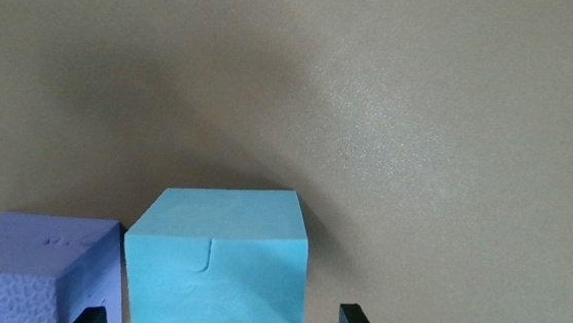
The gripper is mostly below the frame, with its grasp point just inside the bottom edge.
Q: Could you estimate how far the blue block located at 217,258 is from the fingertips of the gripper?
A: The blue block located at 217,258 is 46 millimetres away.
